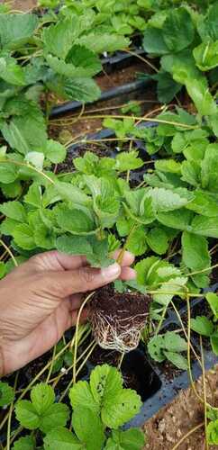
which is nearer, the spot at (15,36) or the spot at (171,220) -> spot at (171,220)
which is nearer, the spot at (69,87) or the dark soil clump -> dark soil clump
How far into the scene is the spot at (6,346), counting from the camera? Answer in inches. -> 24
Say how far the dark soil clump @ (118,318) is from the spot at (6,346). Answer in inches. -> 4
